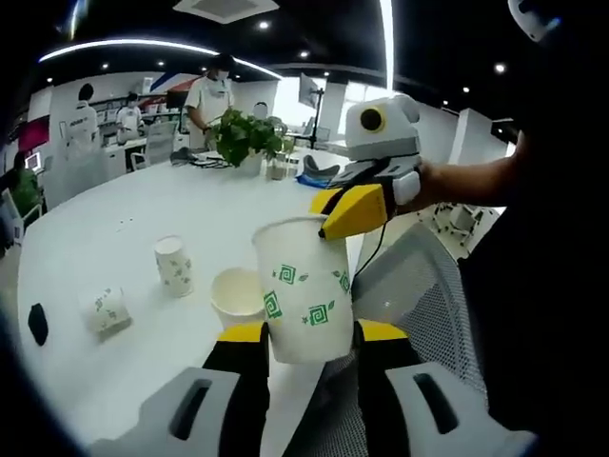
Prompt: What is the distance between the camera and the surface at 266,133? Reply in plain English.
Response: Roughly 77.2 cm.

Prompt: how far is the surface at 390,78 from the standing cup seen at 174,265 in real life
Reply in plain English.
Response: Roughly 500.6 cm.

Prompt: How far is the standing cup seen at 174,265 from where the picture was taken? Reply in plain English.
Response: The standing cup seen at 174,265 sits about 25.1 cm away.

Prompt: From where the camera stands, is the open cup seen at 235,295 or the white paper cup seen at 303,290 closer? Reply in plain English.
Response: The white paper cup is closest.

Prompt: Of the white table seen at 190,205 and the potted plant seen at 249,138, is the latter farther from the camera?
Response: yep

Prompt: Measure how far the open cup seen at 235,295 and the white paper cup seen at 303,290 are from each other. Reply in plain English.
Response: It's about 13.7 cm.

